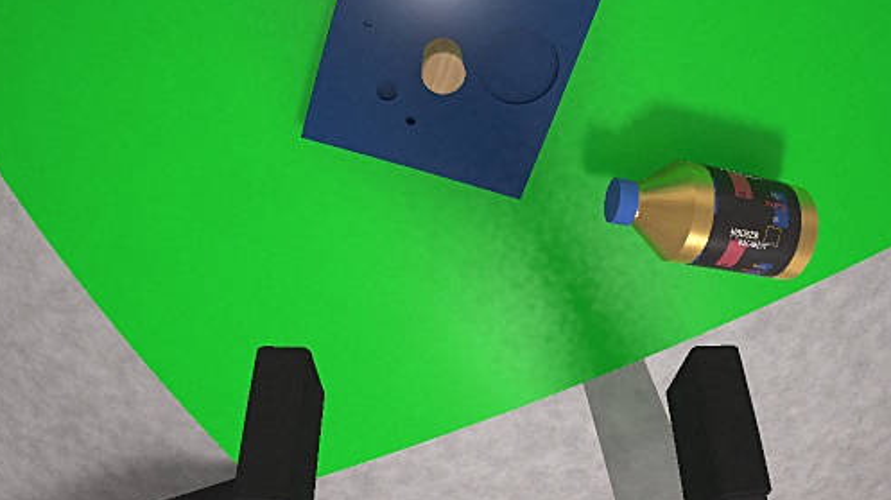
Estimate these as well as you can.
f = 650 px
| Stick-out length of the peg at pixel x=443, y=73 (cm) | 4.5 |
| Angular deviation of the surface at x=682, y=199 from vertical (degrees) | 39 |
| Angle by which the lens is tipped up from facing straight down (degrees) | 29 |
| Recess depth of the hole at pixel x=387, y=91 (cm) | 0.6 |
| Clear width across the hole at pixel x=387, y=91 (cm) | 1.3 |
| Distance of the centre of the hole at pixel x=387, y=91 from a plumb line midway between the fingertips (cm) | 4.9 |
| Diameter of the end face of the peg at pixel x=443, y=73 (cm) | 2.4 |
